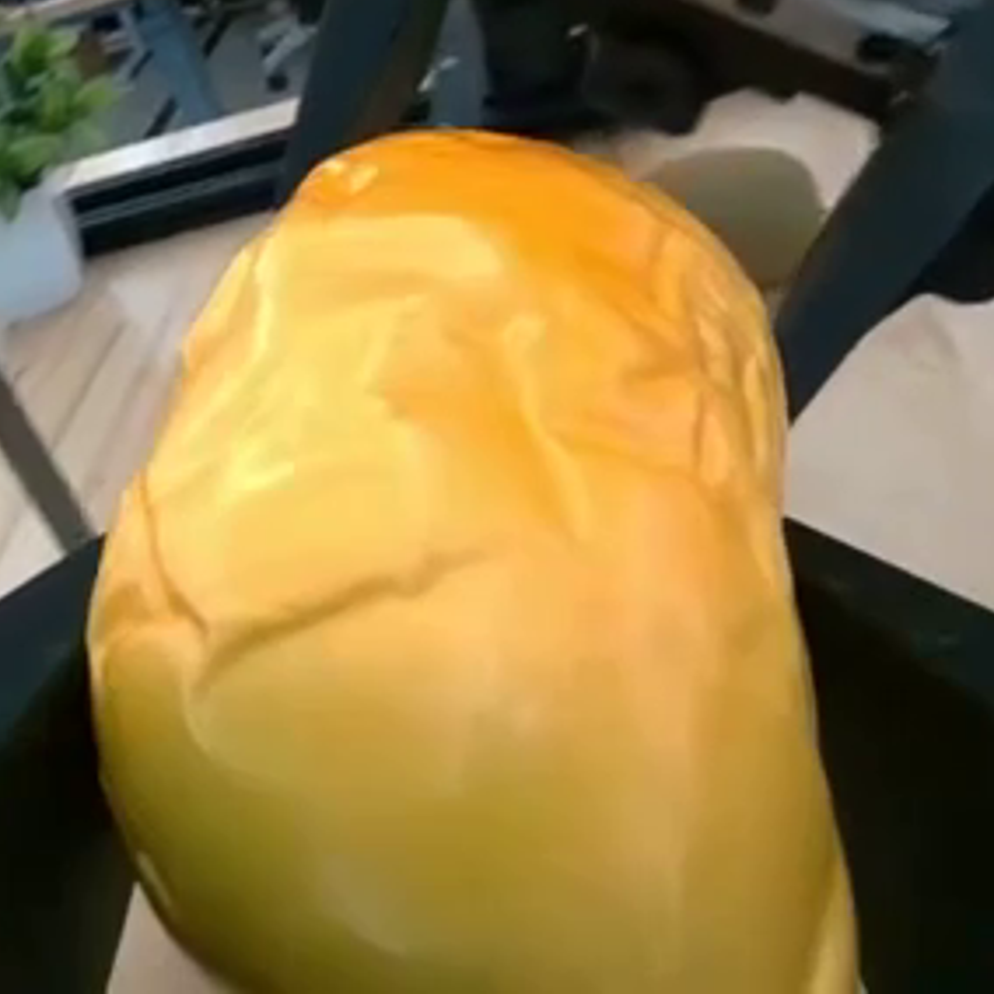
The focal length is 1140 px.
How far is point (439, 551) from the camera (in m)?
0.072
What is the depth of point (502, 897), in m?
0.066
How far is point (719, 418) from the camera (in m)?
0.086
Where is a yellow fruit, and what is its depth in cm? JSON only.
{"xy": [456, 712], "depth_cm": 6.8}
